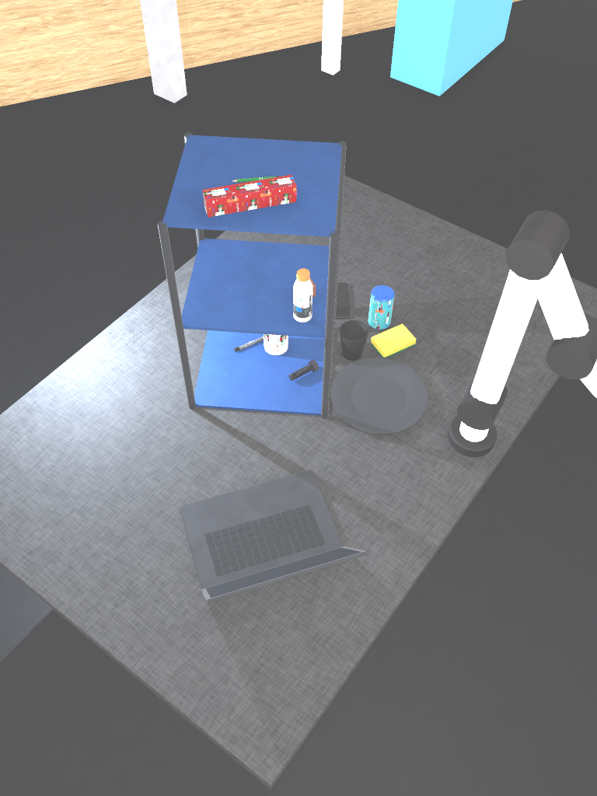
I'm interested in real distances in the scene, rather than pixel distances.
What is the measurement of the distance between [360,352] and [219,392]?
407 mm

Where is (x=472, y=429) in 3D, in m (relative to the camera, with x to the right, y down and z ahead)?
(0.436, 0.079, 1.971)

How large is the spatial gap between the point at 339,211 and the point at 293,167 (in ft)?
0.764

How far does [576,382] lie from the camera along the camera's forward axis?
3.117 m

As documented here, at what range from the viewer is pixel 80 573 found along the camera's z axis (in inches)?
71.50

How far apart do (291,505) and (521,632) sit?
1040 mm

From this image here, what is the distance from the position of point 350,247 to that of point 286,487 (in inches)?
36.32

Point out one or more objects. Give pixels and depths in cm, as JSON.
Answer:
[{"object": "bottle", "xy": [302, 296], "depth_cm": 180.7}, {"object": "cup", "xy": [353, 339], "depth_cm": 223.2}]

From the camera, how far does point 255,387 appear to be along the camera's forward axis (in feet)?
7.039

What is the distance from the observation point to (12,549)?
1.853 meters

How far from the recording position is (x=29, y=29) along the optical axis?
404.4 cm

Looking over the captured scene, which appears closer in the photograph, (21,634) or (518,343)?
(518,343)

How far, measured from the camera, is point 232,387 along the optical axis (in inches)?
84.45

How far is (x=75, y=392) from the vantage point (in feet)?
7.025

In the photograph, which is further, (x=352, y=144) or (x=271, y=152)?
(x=352, y=144)

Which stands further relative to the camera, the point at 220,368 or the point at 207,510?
the point at 220,368

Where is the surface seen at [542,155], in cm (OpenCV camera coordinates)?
(125.8, -124.6, 404.1)

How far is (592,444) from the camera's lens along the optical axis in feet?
9.632
